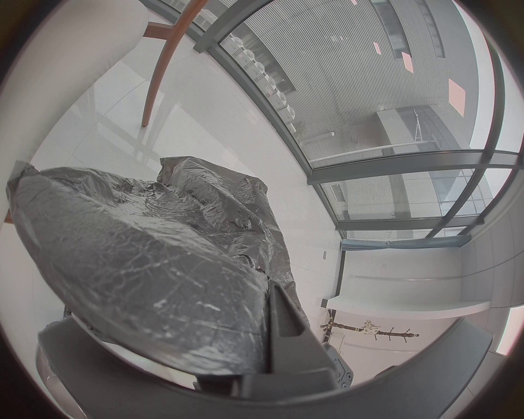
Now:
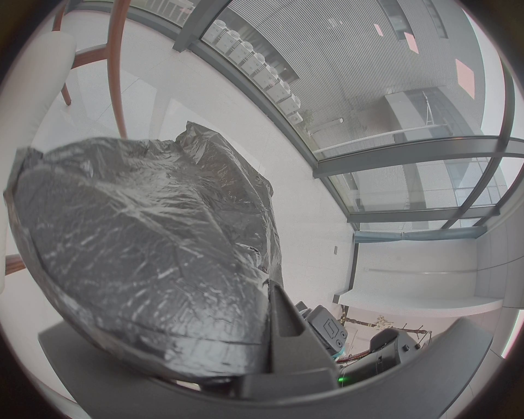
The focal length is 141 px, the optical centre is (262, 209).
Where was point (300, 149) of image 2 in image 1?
[296, 157]
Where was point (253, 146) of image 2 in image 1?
[256, 151]
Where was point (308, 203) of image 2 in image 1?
[301, 209]
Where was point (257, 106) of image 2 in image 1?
[261, 114]
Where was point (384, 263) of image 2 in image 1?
[369, 270]
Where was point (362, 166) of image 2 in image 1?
[352, 176]
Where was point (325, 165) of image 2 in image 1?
[318, 173]
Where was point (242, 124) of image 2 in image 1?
[247, 130]
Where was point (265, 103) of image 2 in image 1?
[268, 112]
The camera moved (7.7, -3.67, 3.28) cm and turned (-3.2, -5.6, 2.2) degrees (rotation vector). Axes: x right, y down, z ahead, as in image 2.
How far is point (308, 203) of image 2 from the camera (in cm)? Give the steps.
Match in image 1: (301, 209)
Lens distortion: small
With the camera's turn undone = (301, 209) rotated by (3.2, 5.6, -2.2) degrees = (316, 199)
Disparity in x = 316 − 308 = 8 px, too small to triangulate
Depth ≈ 117.9 cm
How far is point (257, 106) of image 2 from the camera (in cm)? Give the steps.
Match in image 1: (261, 114)
Lens distortion: too large to triangulate
Depth ≈ 77.4 cm
